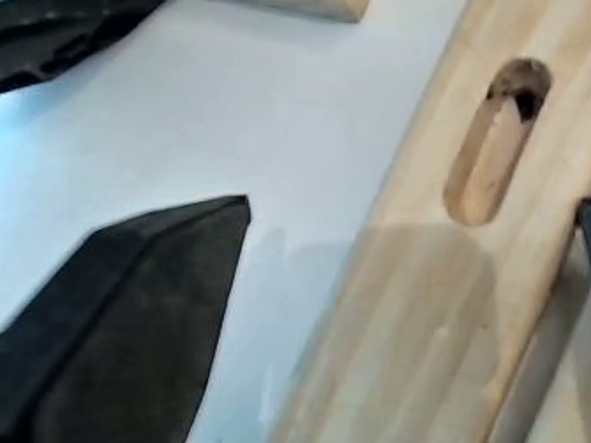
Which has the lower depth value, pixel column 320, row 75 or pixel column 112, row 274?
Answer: pixel column 112, row 274
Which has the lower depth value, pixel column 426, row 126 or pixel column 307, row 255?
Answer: pixel column 426, row 126
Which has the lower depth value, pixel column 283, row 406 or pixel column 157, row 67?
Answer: pixel column 283, row 406
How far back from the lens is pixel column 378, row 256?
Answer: 10.9 cm
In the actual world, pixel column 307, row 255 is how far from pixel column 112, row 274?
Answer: 6.9 cm
